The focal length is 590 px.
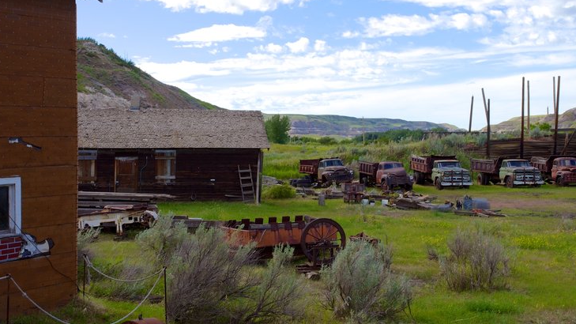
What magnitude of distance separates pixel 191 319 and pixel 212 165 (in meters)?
18.9

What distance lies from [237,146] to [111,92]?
135 ft

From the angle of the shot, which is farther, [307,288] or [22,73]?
[307,288]

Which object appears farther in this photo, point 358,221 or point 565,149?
point 565,149

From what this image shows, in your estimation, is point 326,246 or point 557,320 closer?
point 557,320

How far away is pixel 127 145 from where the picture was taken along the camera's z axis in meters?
26.6

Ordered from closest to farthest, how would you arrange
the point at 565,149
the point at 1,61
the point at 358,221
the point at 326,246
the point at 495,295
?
the point at 1,61
the point at 495,295
the point at 326,246
the point at 358,221
the point at 565,149

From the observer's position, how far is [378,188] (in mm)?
33528

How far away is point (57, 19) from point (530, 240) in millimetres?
13407

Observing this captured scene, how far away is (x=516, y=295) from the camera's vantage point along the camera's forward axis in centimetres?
1134

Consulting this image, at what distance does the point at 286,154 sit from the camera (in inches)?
2033

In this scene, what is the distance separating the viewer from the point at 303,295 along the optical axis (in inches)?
395

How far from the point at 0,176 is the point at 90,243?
544 centimetres

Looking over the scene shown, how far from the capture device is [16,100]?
9032mm

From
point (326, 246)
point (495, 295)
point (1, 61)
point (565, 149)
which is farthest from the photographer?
point (565, 149)

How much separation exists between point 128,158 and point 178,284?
62.1ft

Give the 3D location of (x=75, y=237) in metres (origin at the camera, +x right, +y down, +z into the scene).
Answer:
(-3.49, 1.24, 9.86)

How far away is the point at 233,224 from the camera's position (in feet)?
46.3

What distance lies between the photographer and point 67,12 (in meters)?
9.75

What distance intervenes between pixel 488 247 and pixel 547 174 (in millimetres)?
27557

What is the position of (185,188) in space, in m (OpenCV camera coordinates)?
(-4.75, 1.23, 27.62)

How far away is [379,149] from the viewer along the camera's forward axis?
4553cm

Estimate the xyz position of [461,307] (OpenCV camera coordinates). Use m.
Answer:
(3.10, 2.60, 10.48)
